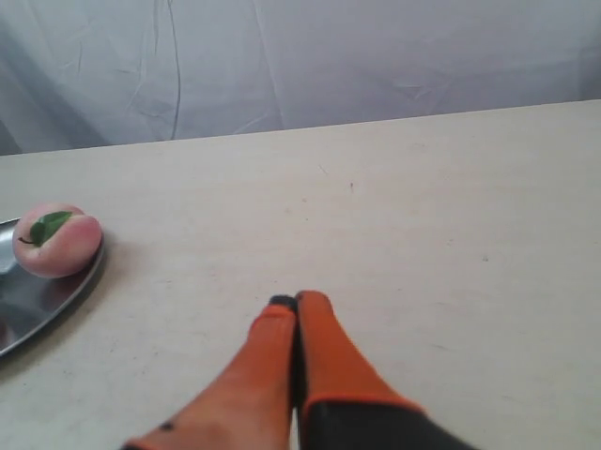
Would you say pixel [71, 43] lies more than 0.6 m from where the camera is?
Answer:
yep
